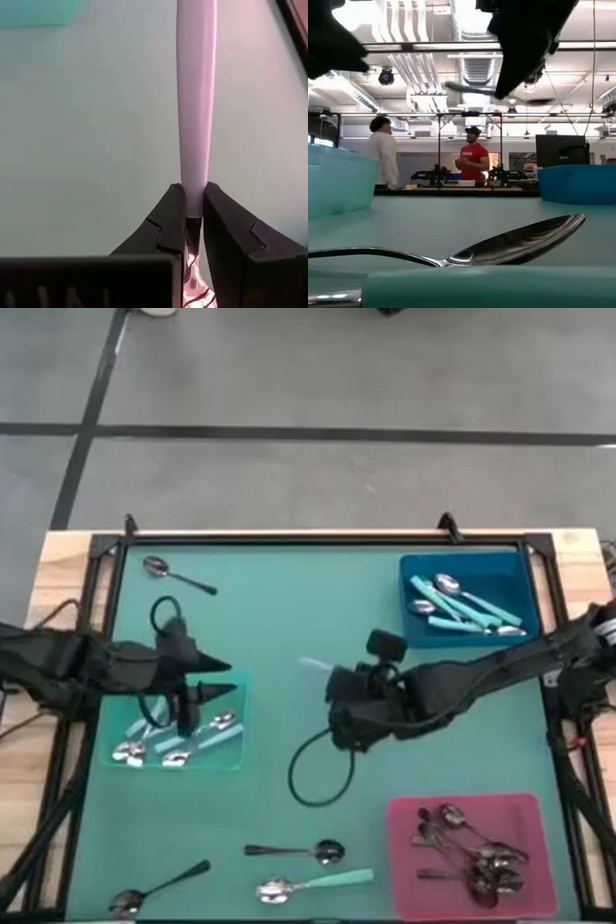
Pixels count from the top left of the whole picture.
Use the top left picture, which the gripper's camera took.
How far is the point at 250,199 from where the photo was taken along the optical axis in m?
0.305

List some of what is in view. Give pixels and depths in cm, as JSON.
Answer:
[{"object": "pale-handled spoon", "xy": [198, 103], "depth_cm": 9.4}]

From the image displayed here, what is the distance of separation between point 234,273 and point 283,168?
11.95 inches

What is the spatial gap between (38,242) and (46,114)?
0.105m

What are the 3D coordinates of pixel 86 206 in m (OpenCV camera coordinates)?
(-0.056, 0.044, 0.239)

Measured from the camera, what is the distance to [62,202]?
23.3 cm

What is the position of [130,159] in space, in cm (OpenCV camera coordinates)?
(-2.2, 0.5, 26.4)

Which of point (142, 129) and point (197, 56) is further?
point (142, 129)

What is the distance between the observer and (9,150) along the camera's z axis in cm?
22.8

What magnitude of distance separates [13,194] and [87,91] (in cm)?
11.0

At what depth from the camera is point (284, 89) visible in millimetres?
374

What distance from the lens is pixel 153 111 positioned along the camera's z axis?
0.938 ft

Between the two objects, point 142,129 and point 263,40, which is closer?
point 142,129

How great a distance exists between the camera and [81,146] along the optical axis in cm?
25.0

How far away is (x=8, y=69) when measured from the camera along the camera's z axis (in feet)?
0.795

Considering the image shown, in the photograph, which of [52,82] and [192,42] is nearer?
[192,42]

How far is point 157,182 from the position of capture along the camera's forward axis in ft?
0.880

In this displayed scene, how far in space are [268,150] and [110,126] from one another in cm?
19.5
